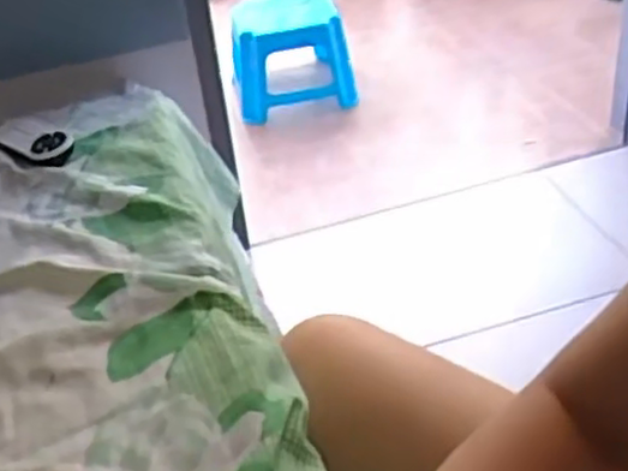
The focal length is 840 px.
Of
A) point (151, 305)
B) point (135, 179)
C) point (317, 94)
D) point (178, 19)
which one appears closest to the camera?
point (151, 305)

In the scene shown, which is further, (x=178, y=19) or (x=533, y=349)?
(x=533, y=349)

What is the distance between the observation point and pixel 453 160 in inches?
60.34

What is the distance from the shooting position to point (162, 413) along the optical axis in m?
0.533

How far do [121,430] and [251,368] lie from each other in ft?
0.296

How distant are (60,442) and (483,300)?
1.018 metres

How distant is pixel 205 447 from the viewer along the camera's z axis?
51.2 centimetres

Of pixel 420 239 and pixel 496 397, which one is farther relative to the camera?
pixel 420 239

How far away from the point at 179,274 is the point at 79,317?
78mm

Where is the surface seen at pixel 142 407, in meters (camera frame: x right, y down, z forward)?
(-0.109, 0.109, 0.536)

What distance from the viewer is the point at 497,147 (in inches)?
63.29

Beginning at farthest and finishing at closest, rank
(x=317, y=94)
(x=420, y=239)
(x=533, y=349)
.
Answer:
1. (x=317, y=94)
2. (x=420, y=239)
3. (x=533, y=349)

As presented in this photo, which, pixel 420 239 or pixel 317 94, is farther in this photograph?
pixel 317 94

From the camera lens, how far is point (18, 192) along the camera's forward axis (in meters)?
0.731

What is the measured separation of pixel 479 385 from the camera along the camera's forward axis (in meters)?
0.658

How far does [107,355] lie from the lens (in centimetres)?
57.1

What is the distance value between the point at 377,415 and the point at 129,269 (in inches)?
8.83

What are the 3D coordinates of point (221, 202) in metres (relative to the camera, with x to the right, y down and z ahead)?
(-0.098, -0.035, 0.884)

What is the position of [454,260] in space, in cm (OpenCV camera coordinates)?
(23.4, 4.0, 143.7)

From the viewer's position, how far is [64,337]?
0.582 metres

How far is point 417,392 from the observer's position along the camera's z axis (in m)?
0.669

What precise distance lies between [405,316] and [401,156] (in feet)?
1.014

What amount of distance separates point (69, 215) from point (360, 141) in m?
0.996
